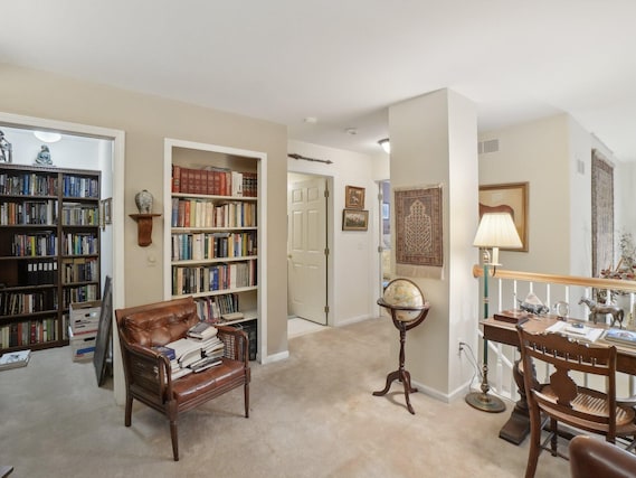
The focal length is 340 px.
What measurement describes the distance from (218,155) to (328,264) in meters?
2.21

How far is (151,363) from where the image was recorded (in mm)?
2110

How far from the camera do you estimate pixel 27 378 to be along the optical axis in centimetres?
300

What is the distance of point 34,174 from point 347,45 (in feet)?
12.7

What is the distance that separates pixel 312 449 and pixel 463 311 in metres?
1.66

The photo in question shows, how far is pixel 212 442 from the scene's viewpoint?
2175mm

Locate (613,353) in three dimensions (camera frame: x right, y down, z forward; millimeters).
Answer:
(1324, 513, 1571)

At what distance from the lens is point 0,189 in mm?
3542

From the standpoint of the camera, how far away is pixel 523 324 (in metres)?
2.38

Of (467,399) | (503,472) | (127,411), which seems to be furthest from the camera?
(467,399)

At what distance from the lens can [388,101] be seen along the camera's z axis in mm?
3008

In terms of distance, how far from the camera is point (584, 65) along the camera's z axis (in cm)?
243

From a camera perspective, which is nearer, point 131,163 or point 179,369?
point 179,369

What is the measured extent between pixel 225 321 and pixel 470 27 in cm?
304

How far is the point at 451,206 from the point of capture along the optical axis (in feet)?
9.07

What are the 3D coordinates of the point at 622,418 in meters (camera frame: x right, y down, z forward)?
(1.53, 0.90, 1.76)

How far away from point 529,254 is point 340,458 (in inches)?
116

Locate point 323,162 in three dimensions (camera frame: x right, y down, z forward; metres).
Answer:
(0.07, -1.05, 4.64)

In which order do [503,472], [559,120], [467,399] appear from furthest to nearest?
[559,120]
[467,399]
[503,472]

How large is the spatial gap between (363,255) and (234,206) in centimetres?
247

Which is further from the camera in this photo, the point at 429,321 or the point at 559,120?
the point at 559,120

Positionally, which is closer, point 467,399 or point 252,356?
point 467,399

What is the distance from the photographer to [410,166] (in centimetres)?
298
